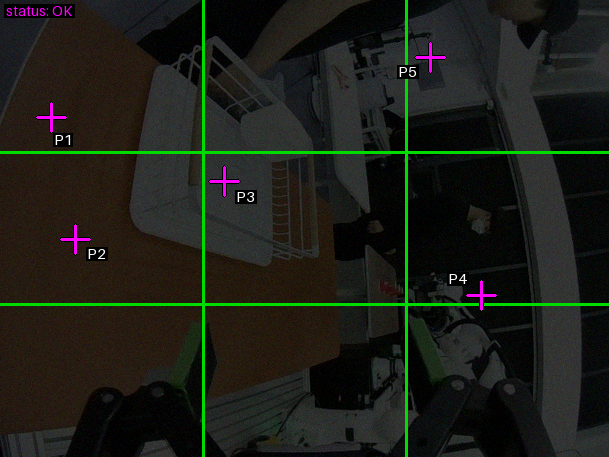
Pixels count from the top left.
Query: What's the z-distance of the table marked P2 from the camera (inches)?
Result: 14.6 in
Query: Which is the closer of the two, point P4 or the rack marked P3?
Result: the rack marked P3
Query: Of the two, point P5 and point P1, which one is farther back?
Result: point P5
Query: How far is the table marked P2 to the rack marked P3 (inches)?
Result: 14.6 in
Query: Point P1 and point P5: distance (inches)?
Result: 153.8 in
